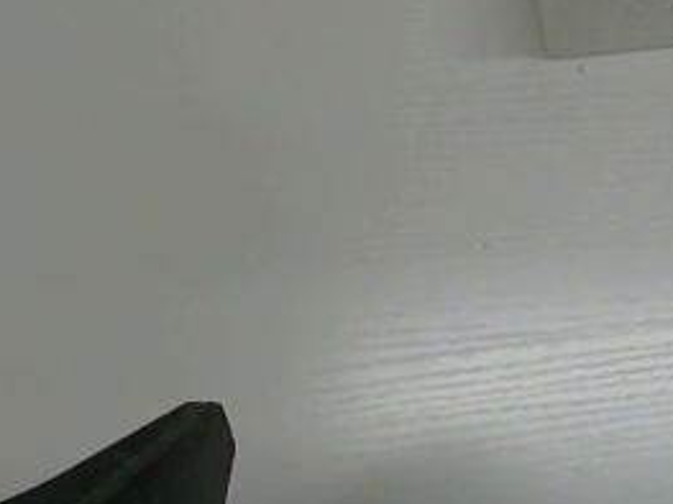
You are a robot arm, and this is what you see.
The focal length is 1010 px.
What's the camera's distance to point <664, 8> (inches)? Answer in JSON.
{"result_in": 14.5}
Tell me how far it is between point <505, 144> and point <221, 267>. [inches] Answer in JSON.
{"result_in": 4.9}
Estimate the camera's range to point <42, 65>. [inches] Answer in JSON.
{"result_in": 17.0}
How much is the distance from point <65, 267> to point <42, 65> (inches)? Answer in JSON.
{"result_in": 3.3}
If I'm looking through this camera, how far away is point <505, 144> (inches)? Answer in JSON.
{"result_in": 16.0}
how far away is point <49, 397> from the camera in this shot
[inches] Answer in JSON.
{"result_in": 16.0}
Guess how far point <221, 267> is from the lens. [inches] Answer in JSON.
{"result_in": 16.1}
